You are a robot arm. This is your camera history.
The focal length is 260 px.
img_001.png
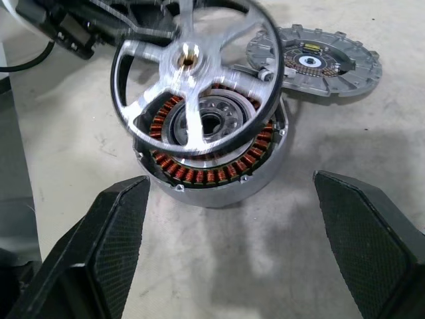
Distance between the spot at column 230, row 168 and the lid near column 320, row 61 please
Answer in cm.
I get 10.8 centimetres.
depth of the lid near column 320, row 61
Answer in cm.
About 18.3 centimetres from the camera.
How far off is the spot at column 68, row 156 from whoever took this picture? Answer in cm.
Somewhere near 19.6 centimetres.
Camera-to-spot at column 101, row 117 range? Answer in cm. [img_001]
Looks like 21.1 centimetres.
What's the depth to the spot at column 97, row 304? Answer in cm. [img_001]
Somewhere near 6.1 centimetres.
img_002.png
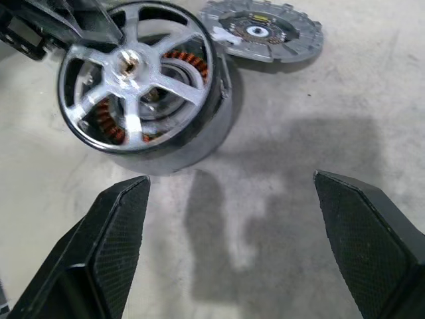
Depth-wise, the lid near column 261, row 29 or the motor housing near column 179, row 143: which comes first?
The nearer one is the motor housing.
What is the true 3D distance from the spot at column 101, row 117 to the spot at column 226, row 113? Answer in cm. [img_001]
Somewhere around 11.2 centimetres.
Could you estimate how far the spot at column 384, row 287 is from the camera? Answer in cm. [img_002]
Depth: 6.3 centimetres.
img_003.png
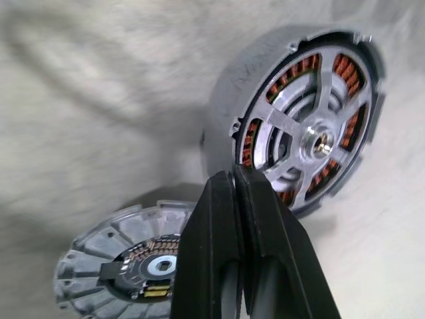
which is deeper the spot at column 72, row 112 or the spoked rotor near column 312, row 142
The farther one is the spoked rotor near column 312, row 142.
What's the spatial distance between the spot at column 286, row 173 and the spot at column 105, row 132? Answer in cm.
Roughly 8.7 centimetres in a straight line.
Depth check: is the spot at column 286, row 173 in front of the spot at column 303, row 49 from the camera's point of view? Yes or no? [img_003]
no
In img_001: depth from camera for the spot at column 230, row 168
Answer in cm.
That's 13.8 centimetres.
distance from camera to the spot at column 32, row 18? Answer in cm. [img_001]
Maybe 13.9 centimetres.
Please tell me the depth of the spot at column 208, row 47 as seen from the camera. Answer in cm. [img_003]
I'd say 11.5 centimetres.
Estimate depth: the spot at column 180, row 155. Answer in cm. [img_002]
13.8 centimetres, roughly.
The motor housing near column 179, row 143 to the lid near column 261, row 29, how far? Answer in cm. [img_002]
I'd say 11.8 centimetres.
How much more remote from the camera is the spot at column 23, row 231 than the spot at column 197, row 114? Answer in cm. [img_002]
2.7 centimetres, approximately.
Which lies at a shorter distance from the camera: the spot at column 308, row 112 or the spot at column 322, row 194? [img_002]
The spot at column 322, row 194, it seems.
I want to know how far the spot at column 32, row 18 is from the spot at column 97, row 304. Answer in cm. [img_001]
It's about 15.1 centimetres.
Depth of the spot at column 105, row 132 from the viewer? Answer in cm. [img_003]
10.8 centimetres, roughly.
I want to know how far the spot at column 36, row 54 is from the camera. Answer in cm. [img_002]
It's 16.5 centimetres away.
